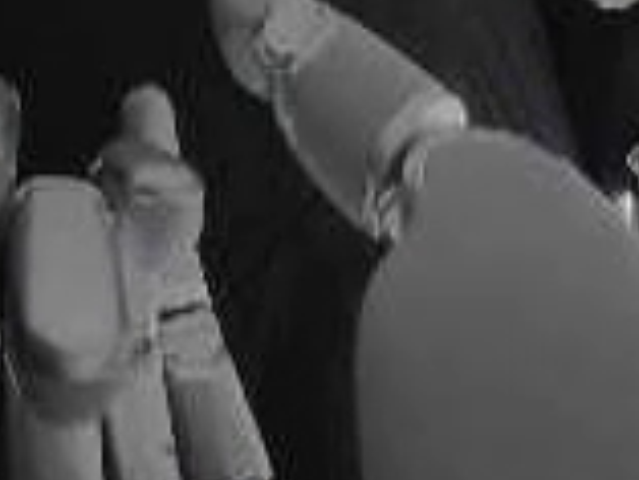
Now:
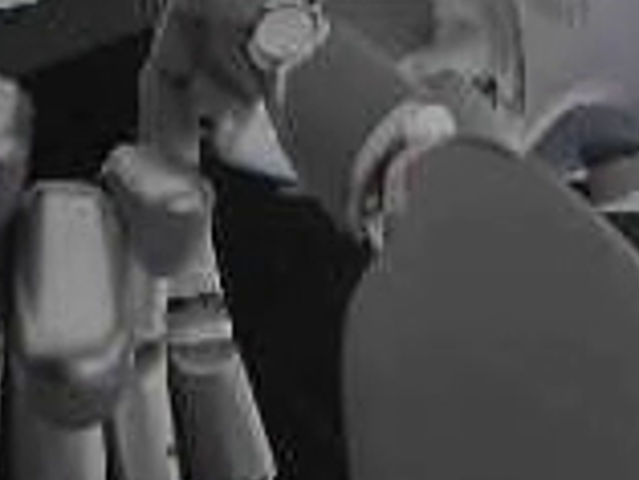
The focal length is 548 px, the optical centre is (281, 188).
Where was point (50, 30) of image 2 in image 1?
out of view
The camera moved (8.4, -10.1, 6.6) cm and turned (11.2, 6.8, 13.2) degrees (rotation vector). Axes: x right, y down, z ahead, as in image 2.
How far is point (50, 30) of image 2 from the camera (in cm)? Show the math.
Same point in image 1: out of view, so can't triangulate
Depth ≈ 39.8 cm
